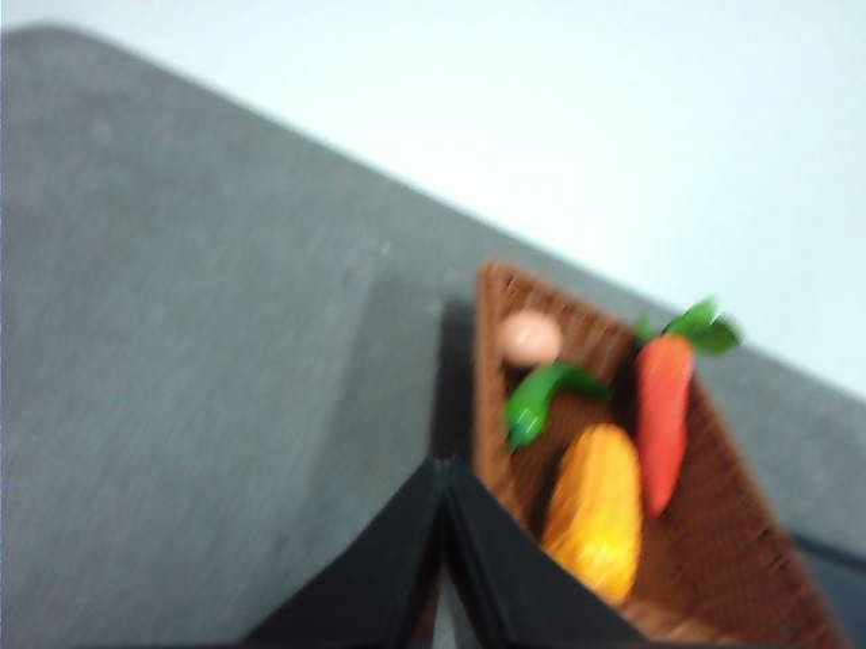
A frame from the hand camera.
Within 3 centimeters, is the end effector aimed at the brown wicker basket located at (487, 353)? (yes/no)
No

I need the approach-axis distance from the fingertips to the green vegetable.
25.7 centimeters more.

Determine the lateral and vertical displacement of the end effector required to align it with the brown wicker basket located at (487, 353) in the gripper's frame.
The in-plane displacement from the gripper axis to the brown wicker basket located at (487, 353) amounts to 2.5 centimeters to the right and 7.0 centimeters down.

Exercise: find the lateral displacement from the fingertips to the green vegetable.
6.4 centimeters to the right, approximately.

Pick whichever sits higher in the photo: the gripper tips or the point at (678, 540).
In the photo, the gripper tips appear higher than the point at (678, 540).

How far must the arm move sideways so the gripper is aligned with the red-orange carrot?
15.8 centimeters to the right.

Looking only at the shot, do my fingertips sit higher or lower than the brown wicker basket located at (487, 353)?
In the shot, the fingertips appear lower than the brown wicker basket located at (487, 353).

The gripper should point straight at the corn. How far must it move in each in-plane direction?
Go 7.3 centimeters to the right and 11.8 centimeters down.

